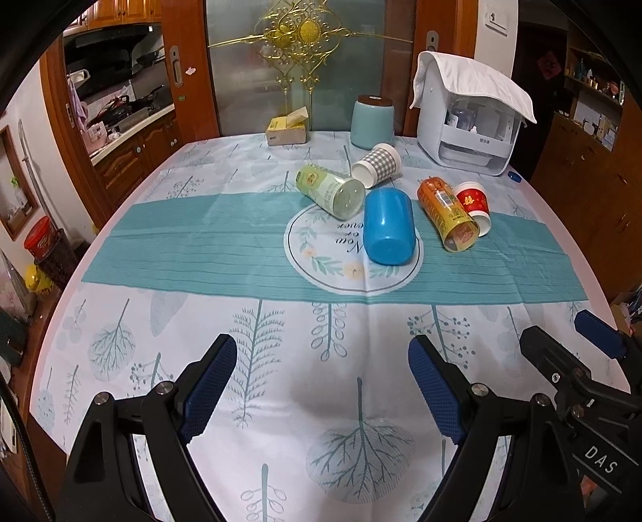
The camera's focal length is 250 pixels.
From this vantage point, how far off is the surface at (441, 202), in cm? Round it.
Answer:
33cm
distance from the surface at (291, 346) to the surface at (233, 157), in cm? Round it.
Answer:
51cm
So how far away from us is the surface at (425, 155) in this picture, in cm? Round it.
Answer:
57cm
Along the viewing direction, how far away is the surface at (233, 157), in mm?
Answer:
550mm
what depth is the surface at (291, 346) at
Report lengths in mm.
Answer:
250mm
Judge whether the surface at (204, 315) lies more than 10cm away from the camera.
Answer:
yes
